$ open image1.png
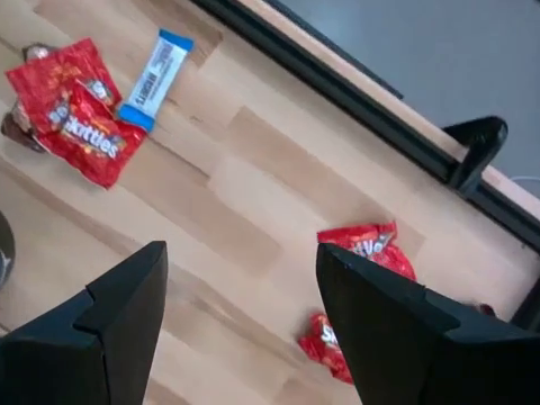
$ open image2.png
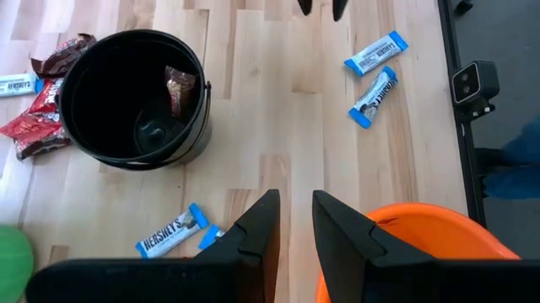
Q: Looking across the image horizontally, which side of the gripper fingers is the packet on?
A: right
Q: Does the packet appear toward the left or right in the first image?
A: left
